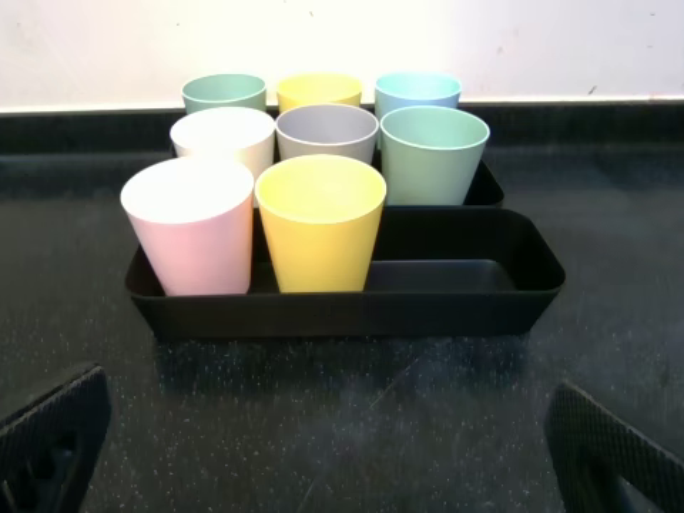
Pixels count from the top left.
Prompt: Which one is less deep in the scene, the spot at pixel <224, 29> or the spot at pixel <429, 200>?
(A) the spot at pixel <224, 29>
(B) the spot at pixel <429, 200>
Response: (B)

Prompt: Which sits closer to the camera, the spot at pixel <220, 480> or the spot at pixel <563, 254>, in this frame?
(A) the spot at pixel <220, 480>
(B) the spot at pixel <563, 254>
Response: (A)

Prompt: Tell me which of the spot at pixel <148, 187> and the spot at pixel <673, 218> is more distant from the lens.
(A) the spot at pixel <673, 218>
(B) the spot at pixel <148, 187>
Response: (A)

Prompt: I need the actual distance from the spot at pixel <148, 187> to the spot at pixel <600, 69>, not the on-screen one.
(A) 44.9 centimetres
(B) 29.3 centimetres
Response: (A)

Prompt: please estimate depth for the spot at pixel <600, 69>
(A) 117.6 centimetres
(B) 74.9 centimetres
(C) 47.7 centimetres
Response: (C)

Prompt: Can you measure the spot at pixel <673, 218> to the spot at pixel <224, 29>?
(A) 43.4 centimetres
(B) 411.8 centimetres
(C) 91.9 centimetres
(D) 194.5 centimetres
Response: (A)

